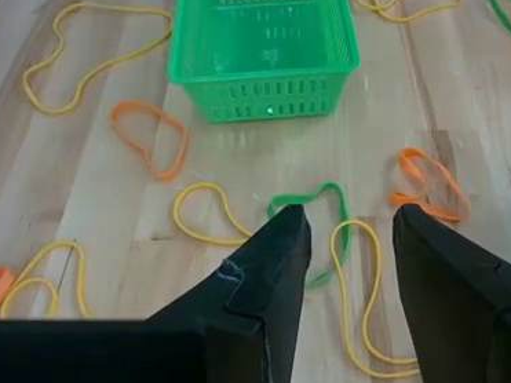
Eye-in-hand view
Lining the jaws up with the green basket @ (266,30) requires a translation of 5cm to the left and 2cm up.
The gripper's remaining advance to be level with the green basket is 28cm.
